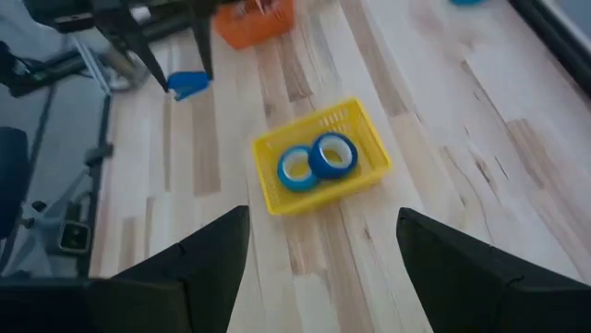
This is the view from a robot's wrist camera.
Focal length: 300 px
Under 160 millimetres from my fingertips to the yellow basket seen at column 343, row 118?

no

